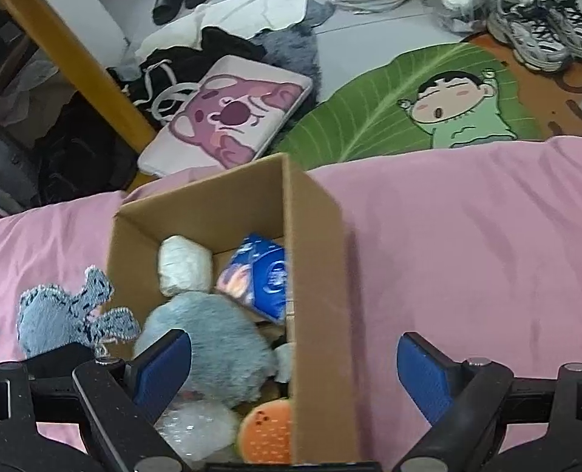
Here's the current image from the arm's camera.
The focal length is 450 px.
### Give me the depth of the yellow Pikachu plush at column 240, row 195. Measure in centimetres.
This photo doesn't show any yellow Pikachu plush.

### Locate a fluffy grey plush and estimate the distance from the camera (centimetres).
column 213, row 345, 27.4 centimeters

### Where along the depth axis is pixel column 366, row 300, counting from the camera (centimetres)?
32.4 centimeters

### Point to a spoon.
I can't answer that: there isn't a spoon in the photo.

